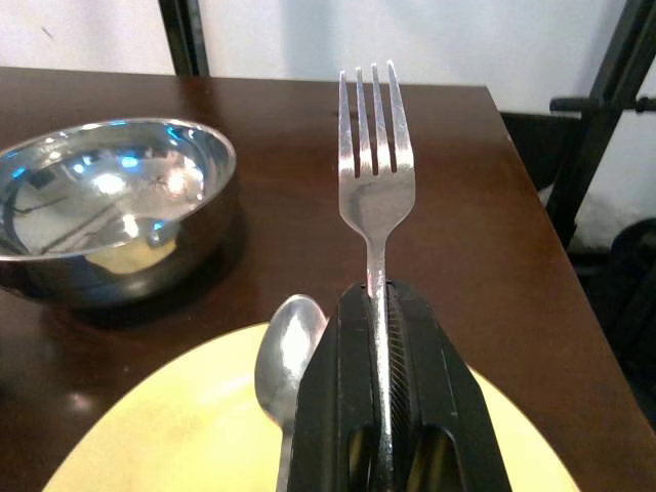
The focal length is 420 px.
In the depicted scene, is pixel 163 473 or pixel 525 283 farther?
pixel 525 283

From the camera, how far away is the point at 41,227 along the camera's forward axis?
0.871ft

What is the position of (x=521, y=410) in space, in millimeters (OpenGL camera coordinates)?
(95, -85, -204)

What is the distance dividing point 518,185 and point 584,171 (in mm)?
638

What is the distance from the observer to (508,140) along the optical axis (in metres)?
0.443

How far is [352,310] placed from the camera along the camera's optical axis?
90mm

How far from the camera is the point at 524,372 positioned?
0.222 metres

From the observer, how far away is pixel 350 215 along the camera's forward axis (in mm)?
120

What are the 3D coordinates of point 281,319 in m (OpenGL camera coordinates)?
(-0.023, -0.039, -0.204)

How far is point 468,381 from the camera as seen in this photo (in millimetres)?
72

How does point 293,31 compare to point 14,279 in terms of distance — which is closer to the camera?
point 14,279

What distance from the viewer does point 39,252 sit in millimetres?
256

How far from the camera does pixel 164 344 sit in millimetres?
237

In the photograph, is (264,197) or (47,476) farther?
(264,197)

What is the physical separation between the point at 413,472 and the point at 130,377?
0.650 ft

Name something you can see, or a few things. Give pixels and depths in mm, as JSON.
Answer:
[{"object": "silver metal fork", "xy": [377, 201], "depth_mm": 121}]

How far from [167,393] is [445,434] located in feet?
0.565

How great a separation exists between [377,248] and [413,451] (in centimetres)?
5.6
